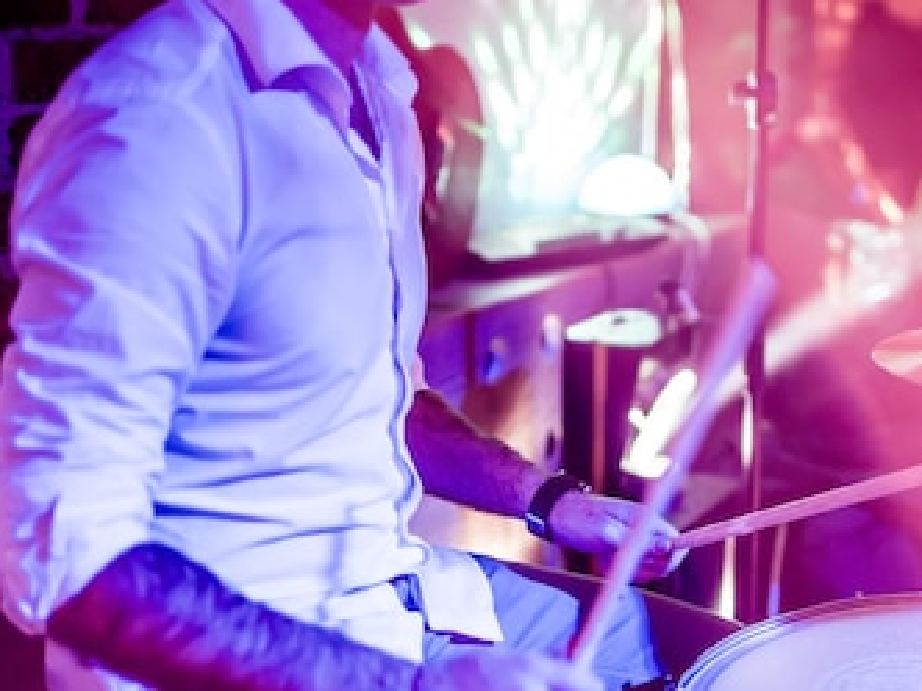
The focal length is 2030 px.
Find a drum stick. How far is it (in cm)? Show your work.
Location: (681, 448)
Edges: (579, 661), (765, 265)
Apparent size = √((765 - 579)² + (661 - 265)²) = 438 px
Real size ≈ 29.7 cm
Distance from the camera = focal length · real size / apparent size = 2030 · 29.7 / 438 = 137.7 cm
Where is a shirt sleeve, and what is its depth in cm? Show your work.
Location: (104, 328)
Edges: (37, 628), (154, 95)
Apparent size = √((154 - 37)² + (628 - 95)²) = 546 px
Real size ≈ 34.3 cm
Distance from the camera = focal length · real size / apparent size = 2030 · 34.3 / 546 = 127.5 cm
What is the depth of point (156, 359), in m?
1.291
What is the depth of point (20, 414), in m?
1.267
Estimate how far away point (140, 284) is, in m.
1.281
